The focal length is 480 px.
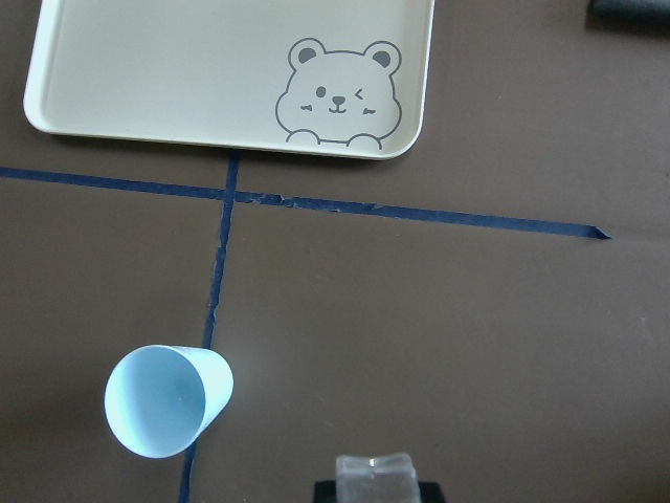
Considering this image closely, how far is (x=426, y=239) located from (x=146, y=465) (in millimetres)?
310

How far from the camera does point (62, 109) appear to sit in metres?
0.468

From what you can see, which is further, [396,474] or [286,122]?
[286,122]

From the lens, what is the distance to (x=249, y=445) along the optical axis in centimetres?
40.8

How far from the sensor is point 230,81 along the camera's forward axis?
1.465 ft

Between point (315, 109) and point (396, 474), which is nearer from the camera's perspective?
point (396, 474)

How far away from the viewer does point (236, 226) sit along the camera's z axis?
1.417 ft

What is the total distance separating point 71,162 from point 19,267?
111mm

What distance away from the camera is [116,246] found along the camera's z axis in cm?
44.6

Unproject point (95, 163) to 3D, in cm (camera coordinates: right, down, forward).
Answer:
(-22.8, -8.1, 45.8)

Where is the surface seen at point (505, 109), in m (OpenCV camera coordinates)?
(0.143, -0.119, 0.409)

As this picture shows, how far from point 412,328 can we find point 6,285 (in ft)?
1.251

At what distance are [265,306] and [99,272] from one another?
16.0 centimetres

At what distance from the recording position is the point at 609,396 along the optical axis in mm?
374

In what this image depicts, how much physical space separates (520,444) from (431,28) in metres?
0.355

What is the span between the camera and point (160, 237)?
0.441 metres

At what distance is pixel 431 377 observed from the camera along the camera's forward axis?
394mm

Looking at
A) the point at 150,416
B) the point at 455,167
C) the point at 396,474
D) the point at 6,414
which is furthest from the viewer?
the point at 6,414

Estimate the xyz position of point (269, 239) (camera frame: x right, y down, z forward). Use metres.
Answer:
(-0.059, -0.009, 0.426)

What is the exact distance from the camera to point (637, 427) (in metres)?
0.369

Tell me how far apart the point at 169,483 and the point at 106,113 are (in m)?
0.341

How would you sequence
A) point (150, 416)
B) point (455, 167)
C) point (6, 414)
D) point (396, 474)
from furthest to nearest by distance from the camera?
point (6, 414) > point (455, 167) > point (150, 416) > point (396, 474)

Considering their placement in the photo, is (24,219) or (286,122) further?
(24,219)
